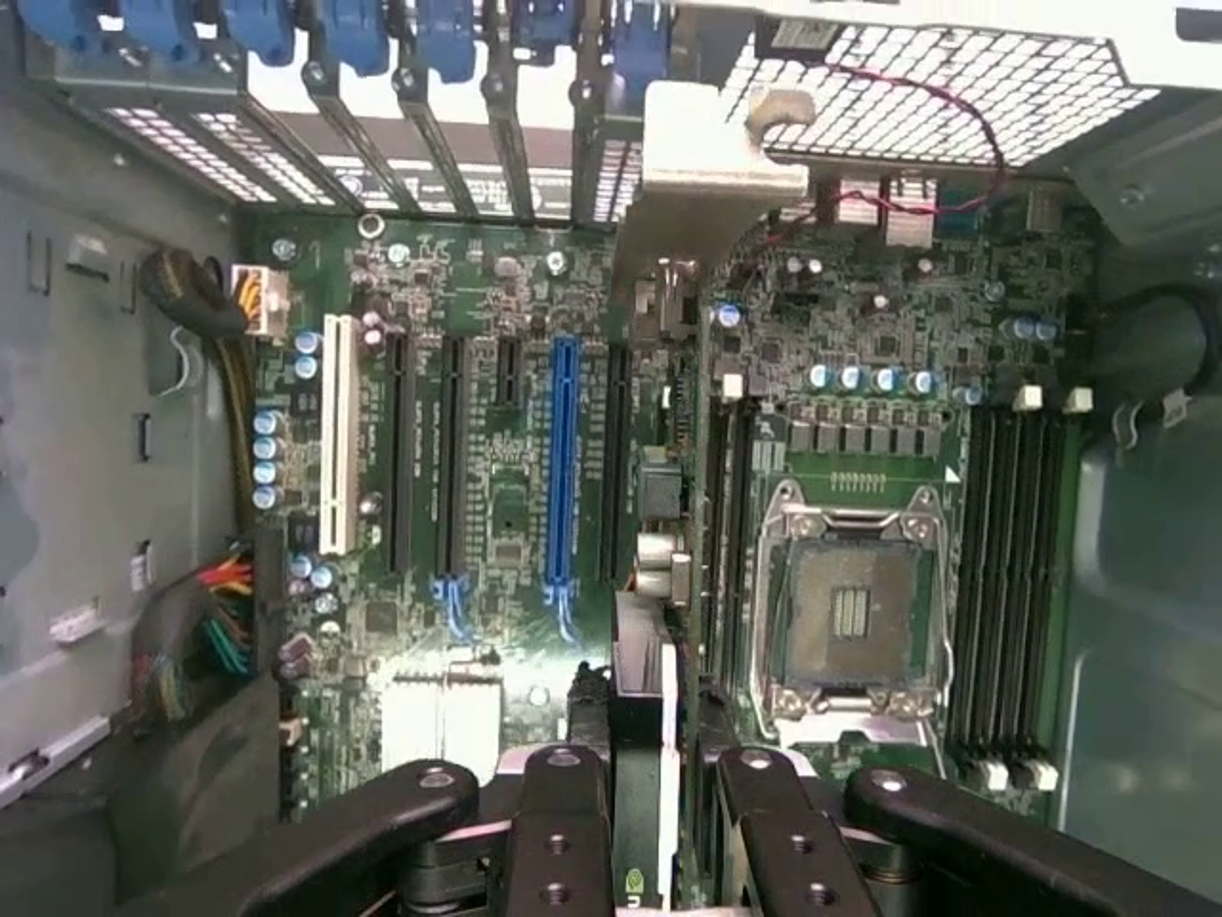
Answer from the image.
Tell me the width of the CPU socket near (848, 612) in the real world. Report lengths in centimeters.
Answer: 7.8 centimeters
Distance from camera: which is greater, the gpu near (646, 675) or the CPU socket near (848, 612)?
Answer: the CPU socket
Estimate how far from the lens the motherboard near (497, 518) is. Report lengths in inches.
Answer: 11.3 inches
